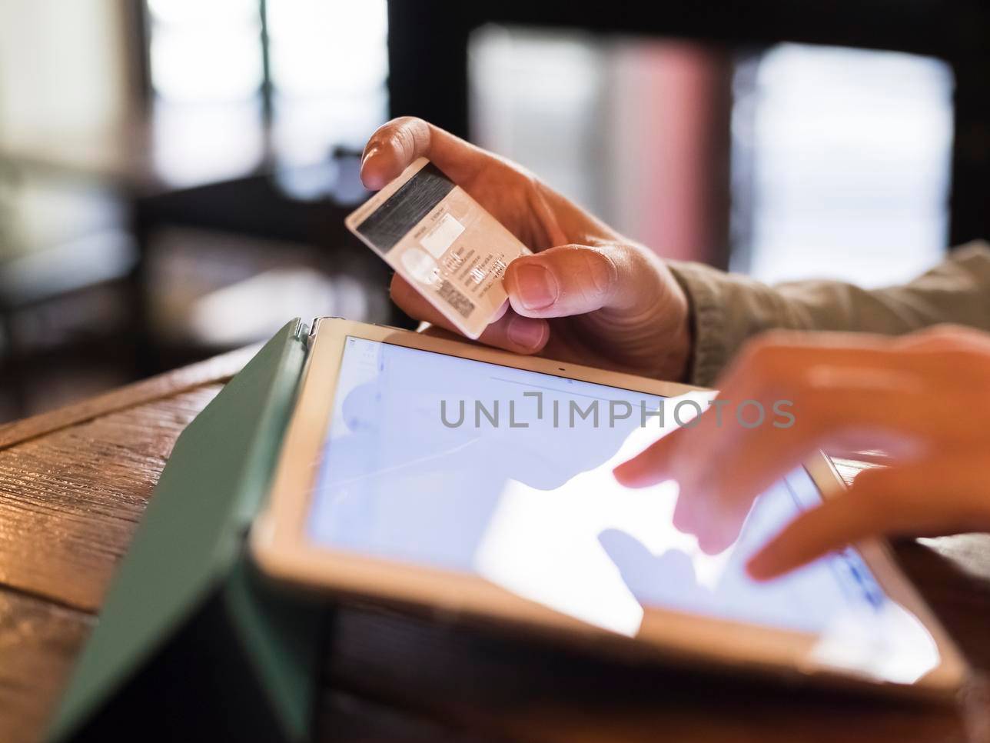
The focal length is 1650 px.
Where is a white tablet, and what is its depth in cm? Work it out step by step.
Position in the image: (563, 521)
Opposite edges: (292, 422), (965, 668)
Size in pixels = √((965 − 292)² + (668 − 422)²) = 717 px
True size ≈ 27.8 cm
Depth = focal length × true size ÷ size in pixels = 1650 × 27.8 ÷ 717 = 64.0 cm
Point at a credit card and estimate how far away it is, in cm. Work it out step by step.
Position in the image: (440, 244)
Opposite edges: (385, 187), (501, 305)
Size in pixels = √((501 − 385)² + (305 − 187)²) = 165 px
True size ≈ 7.6 cm
Depth = focal length × true size ÷ size in pixels = 1650 × 7.6 ÷ 165 = 76.0 cm
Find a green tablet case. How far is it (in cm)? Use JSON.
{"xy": [200, 601], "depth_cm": 56.7}
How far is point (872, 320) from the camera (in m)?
1.009
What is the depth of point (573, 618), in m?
0.589
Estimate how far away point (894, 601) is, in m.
0.639
